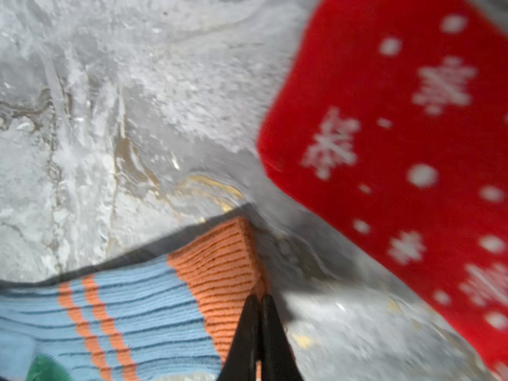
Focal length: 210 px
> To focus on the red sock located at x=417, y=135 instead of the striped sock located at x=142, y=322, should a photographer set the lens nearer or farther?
Nearer
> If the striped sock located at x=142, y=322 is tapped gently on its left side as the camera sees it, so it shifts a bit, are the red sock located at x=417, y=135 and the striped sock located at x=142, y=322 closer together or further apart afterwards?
Closer together
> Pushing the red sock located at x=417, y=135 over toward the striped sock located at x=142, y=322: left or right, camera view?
Left
